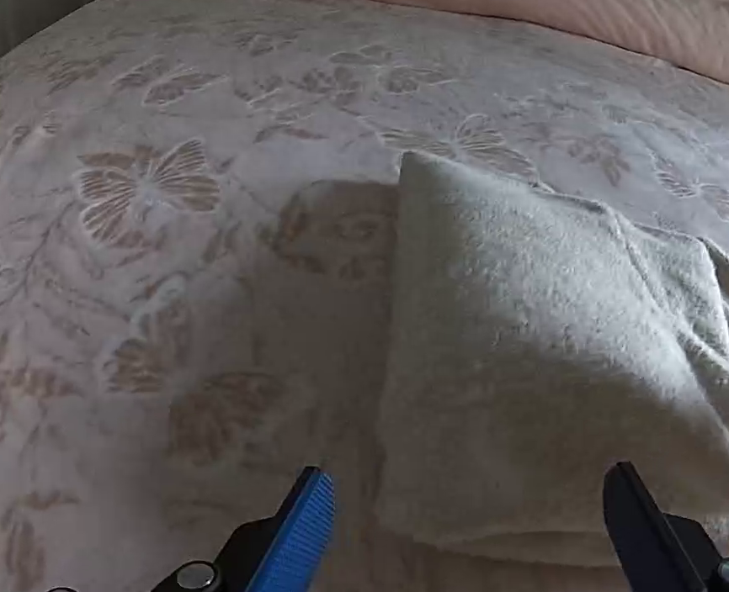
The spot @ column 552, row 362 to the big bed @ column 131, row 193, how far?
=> 12in
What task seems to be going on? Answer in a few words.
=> Folding or picking up cloth
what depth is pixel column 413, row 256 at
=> 10in
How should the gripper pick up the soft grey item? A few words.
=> Pinch a folded edge gently
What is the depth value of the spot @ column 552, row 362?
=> 8in
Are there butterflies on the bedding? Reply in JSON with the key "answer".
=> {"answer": "yes"}
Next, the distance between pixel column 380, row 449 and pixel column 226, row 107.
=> 14in
